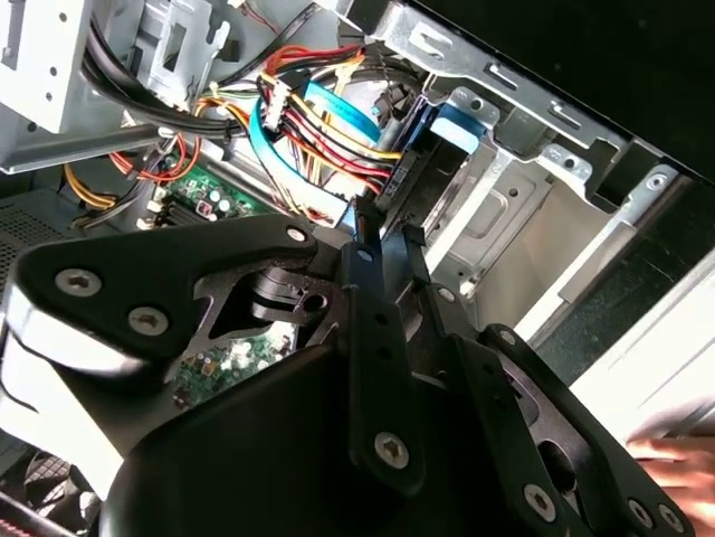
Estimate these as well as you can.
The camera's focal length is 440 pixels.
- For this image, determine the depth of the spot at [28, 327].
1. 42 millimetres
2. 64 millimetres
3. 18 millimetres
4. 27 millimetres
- 2. 64 millimetres
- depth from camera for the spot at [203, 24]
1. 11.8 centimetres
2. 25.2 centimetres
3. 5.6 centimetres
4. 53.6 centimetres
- 2. 25.2 centimetres
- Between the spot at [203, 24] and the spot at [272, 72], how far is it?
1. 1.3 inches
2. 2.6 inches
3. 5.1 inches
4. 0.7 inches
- 3. 5.1 inches
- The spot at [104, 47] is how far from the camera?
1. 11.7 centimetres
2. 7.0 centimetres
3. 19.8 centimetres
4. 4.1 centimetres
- 3. 19.8 centimetres
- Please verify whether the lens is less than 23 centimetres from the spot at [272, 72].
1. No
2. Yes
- 2. Yes
